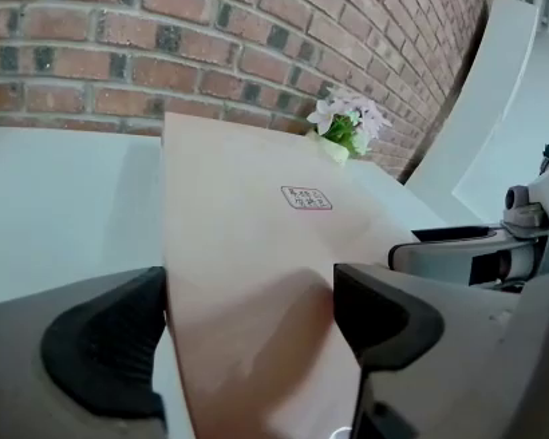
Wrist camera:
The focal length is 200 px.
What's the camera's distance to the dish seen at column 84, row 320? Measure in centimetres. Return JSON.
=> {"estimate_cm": null}
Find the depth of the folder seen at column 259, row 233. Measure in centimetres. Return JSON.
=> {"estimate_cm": 12.0}
